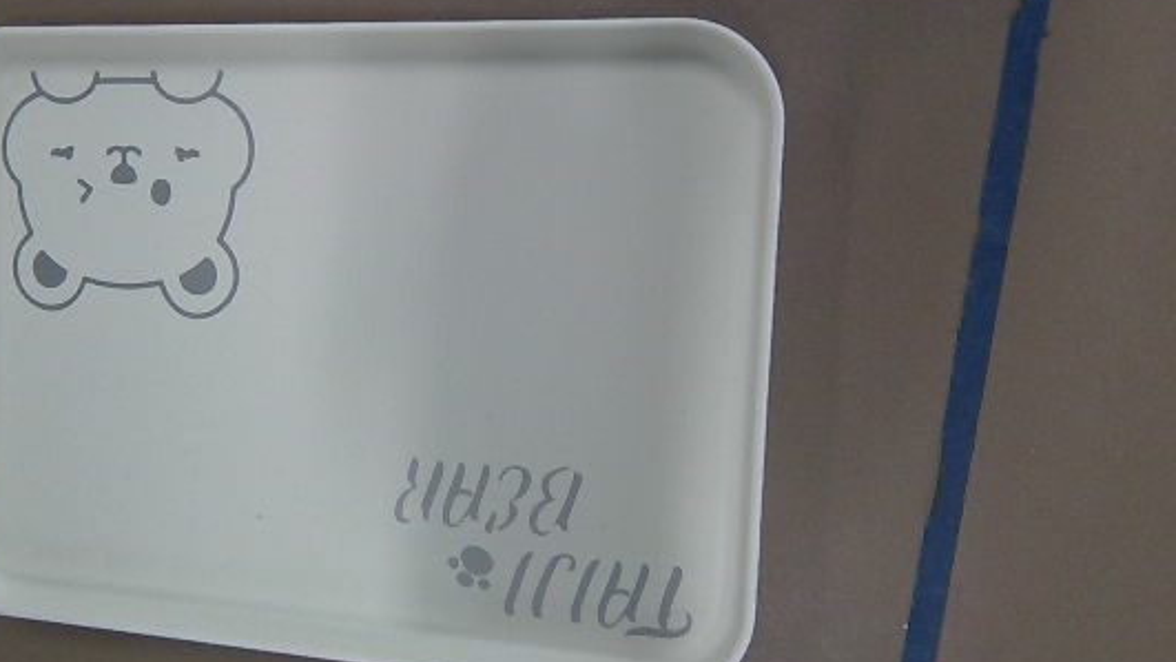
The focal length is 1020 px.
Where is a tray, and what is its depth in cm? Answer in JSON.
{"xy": [351, 337], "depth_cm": 36.5}
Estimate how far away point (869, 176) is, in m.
0.324
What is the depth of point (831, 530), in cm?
33.3
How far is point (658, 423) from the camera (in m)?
0.342
